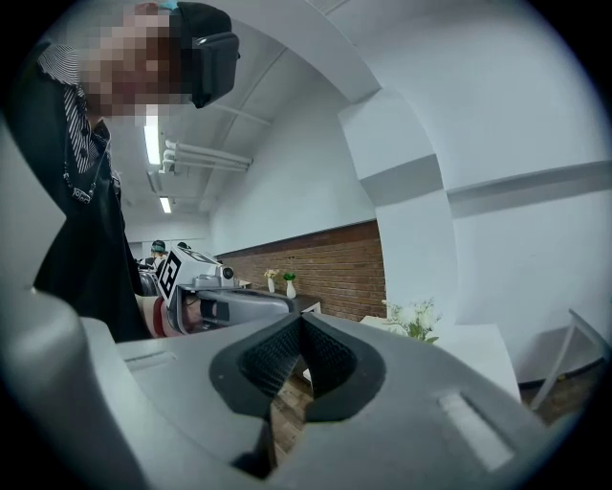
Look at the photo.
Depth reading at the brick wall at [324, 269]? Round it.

about 123 cm

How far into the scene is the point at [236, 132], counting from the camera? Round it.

about 161 cm

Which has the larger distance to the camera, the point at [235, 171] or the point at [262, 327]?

the point at [235, 171]

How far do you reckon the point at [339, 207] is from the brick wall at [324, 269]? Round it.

about 55 cm

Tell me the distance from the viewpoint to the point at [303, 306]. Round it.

about 123 cm

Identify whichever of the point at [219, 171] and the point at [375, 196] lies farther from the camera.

the point at [219, 171]

